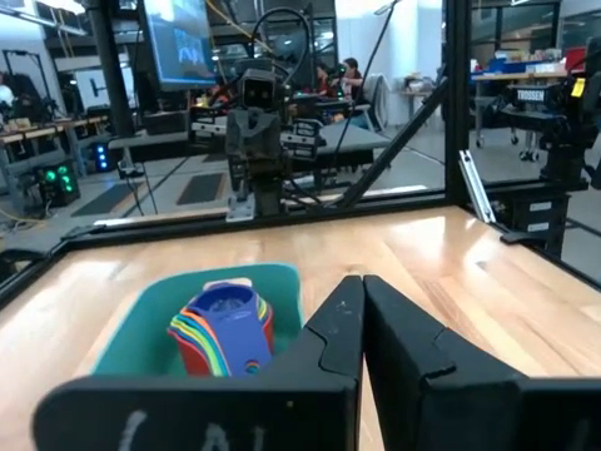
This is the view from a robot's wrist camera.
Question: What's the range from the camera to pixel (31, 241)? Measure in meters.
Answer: about 3.181 meters

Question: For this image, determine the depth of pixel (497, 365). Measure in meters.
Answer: about 0.060 meters

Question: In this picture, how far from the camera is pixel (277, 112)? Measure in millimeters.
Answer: about 586 millimeters

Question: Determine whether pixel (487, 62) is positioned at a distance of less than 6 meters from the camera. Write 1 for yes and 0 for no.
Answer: 1

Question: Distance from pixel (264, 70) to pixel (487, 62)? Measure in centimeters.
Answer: about 537.5 centimeters

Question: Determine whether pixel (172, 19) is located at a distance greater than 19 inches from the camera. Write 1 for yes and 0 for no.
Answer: 1

